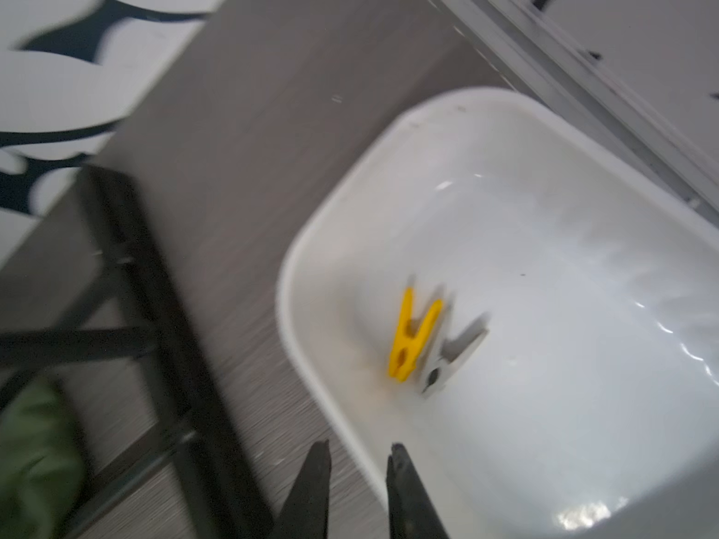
the white bin at (565, 298) horizontal side vs hand: Right
the grey clothespin at (459, 364) left-right offset relative to the gripper: 6 cm to the right
end effector to the grey clothespin at (459, 364) axial: 9 cm
forward TCP travel left to the white bin at (565, 298): 9 cm
